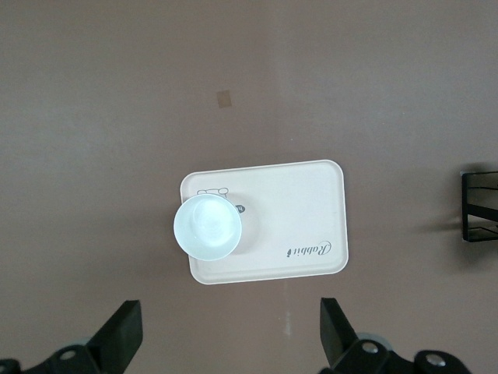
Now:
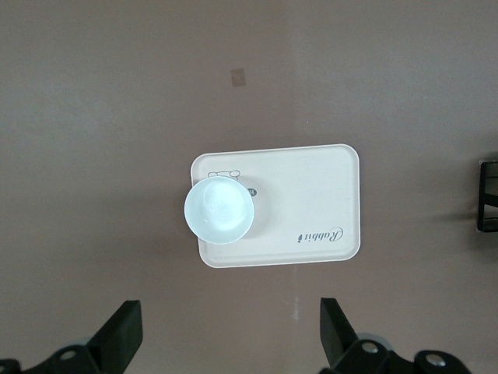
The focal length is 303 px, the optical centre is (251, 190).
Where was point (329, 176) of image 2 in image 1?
[315, 191]
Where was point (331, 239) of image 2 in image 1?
[319, 253]
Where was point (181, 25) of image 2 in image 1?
[169, 51]
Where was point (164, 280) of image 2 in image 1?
[156, 298]
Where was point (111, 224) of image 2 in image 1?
[103, 243]
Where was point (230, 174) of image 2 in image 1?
[219, 191]
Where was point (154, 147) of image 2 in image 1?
[144, 167]
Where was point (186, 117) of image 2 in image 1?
[175, 137]
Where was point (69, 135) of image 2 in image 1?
[62, 157]
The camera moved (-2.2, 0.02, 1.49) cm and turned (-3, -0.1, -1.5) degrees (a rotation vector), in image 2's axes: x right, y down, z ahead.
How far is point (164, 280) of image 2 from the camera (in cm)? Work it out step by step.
Same point in image 1: (156, 298)
Lens distortion: small
Without the rotation = (156, 298) rotated by (3, 0.1, 1.5) degrees = (156, 278)
Disparity in x = 156 − 164 = -8 px, too small to triangulate
Estimated depth ≈ 59.7 cm
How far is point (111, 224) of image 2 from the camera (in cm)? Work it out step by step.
Same point in image 1: (103, 243)
Lens distortion: small
Without the rotation = (103, 243) rotated by (3, 0.1, 1.5) degrees = (104, 223)
Disparity in x = 104 − 111 = -7 px, too small to triangulate
Estimated depth ≈ 58.1 cm
